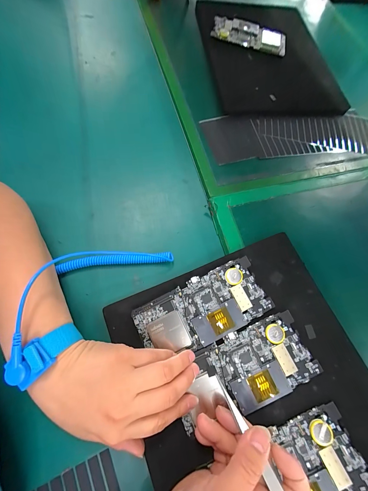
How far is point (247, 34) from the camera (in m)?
0.41
